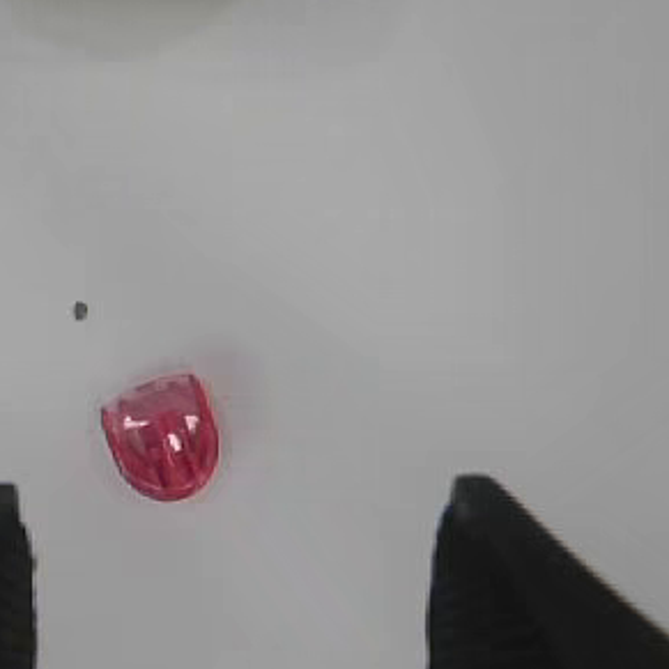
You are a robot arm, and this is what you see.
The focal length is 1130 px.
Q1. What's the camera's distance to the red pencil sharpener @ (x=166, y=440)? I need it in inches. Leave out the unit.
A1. 15.0

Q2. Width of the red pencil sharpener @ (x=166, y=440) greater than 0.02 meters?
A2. yes

